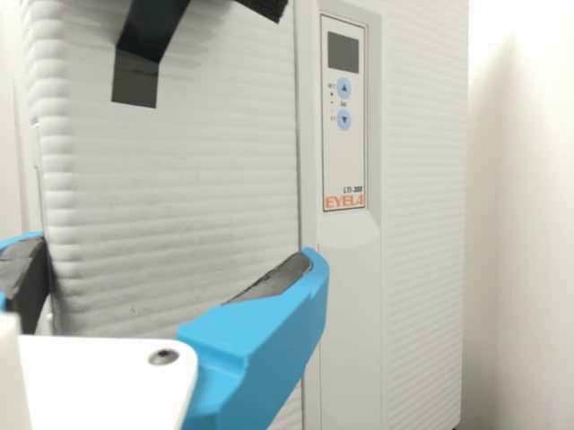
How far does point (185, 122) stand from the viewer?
10.7 cm

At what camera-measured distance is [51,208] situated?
0.304ft

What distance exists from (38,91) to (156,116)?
0.03 meters

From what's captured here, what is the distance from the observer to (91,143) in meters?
0.09

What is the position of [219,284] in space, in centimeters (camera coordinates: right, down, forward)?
(-2.1, 2.1, 11.6)

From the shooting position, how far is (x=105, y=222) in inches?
3.83

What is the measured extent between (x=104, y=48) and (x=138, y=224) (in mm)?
43

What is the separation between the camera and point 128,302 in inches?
4.01

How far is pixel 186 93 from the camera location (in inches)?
4.20

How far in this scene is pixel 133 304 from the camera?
0.10m

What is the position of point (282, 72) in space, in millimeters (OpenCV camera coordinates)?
(-2, -45, 124)

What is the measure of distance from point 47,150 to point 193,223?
3.8 centimetres

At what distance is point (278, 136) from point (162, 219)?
0.147ft

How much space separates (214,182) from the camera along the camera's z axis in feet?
0.37

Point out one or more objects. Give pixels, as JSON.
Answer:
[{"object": "wall", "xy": [529, 180]}, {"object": "screw", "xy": [163, 356]}, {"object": "rounded white plate", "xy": [99, 382]}]
